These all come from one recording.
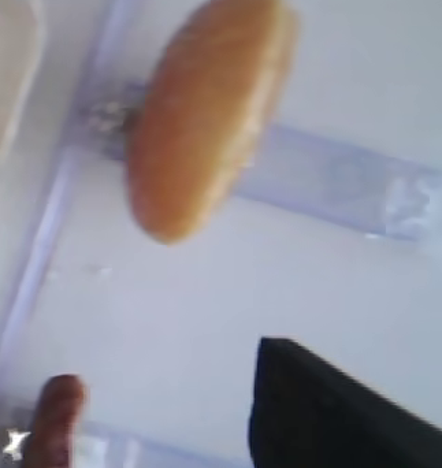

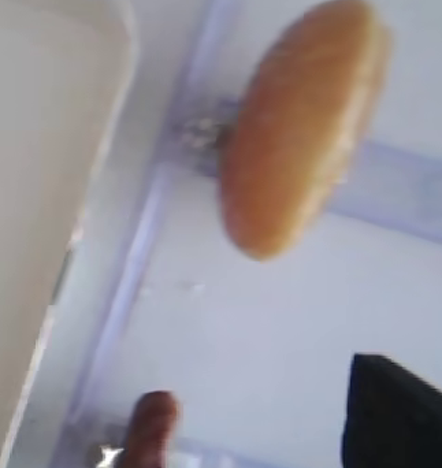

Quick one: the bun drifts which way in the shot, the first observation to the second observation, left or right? right
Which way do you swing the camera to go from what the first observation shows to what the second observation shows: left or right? left
